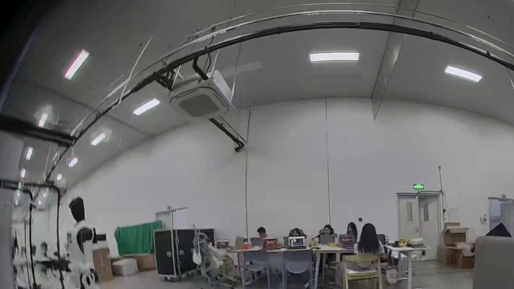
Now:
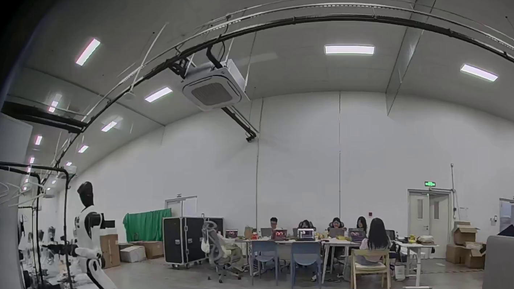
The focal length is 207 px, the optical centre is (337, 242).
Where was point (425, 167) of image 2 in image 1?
[413, 170]
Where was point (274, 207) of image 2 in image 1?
[263, 216]
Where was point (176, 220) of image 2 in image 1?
[167, 232]
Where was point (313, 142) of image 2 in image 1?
[301, 150]
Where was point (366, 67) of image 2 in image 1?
[351, 73]
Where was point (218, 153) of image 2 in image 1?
[206, 163]
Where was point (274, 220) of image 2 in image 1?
[261, 230]
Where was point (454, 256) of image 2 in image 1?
[445, 256]
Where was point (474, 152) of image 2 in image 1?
[461, 153]
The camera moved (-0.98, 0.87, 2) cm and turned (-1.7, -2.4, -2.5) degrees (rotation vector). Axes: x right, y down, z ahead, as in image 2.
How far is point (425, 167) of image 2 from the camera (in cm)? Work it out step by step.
Match in image 1: (413, 170)
Lens distortion: too large to triangulate
Depth ≈ 594.5 cm
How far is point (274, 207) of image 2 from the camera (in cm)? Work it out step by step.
Match in image 1: (263, 216)
Lens distortion: small
Without the rotation = (263, 216) rotated by (1.7, 2.4, 2.5) degrees = (274, 207)
Disparity in x = 274 - 274 = 0 px, too small to triangulate
Depth ≈ 613.4 cm
